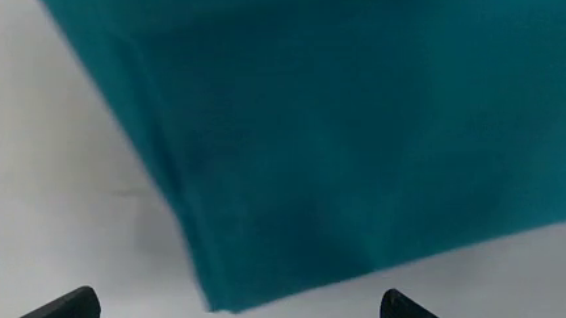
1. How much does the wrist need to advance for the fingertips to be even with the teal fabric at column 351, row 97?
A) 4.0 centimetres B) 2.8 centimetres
B
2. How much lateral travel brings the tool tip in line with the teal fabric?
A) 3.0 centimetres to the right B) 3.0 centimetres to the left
A
